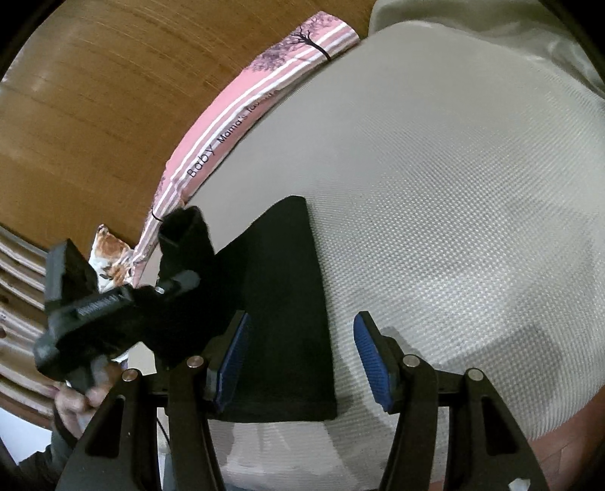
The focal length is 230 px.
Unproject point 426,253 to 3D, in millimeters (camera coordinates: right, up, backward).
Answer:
(81, 2, -135)

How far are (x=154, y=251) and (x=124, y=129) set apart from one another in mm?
412

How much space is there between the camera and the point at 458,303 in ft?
0.364

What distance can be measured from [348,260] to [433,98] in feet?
0.612

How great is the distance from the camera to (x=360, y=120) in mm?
224

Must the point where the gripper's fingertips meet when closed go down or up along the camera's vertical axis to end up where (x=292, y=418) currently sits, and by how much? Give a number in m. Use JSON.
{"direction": "down", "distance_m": 0.085}

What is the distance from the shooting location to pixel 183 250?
19.6 cm

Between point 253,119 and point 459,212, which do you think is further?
point 253,119

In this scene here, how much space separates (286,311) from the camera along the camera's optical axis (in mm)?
190

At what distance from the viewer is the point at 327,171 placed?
0.747 ft

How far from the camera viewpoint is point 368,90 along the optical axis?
234mm

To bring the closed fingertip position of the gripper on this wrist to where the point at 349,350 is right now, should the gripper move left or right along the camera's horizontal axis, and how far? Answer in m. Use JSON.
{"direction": "right", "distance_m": 0.032}

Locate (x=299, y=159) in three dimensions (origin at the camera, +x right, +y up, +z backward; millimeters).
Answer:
(-1, 119, -270)

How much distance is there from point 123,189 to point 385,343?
0.926 metres

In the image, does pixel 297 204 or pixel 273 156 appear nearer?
pixel 297 204

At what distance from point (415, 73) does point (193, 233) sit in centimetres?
31.0

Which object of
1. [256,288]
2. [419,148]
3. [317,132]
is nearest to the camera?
[419,148]

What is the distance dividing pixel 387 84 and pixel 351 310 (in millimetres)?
266

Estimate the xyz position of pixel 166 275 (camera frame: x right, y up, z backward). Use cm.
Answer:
(-13.3, -1.9, -20.4)

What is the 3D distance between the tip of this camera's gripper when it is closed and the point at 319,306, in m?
0.048

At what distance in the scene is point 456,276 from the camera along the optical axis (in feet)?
0.383

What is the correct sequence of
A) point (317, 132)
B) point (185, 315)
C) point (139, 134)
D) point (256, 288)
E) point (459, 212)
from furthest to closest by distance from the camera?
point (139, 134) > point (317, 132) > point (256, 288) > point (185, 315) > point (459, 212)

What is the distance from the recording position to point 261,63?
1.161 ft

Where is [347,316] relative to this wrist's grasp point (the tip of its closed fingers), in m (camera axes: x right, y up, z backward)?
(0.032, -0.006, -0.030)

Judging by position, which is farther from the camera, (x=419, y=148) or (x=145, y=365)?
(x=145, y=365)

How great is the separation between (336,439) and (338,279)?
11.9 cm

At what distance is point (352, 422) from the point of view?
121 millimetres
